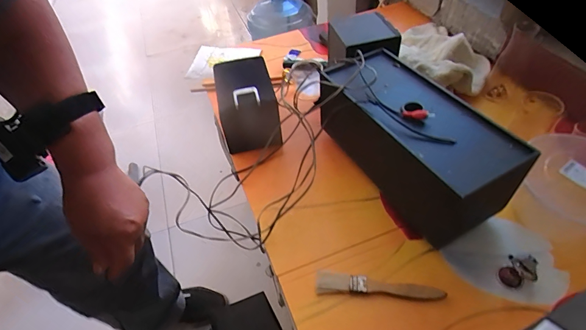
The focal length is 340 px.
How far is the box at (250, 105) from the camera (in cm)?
59.9
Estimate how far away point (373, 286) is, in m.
0.413
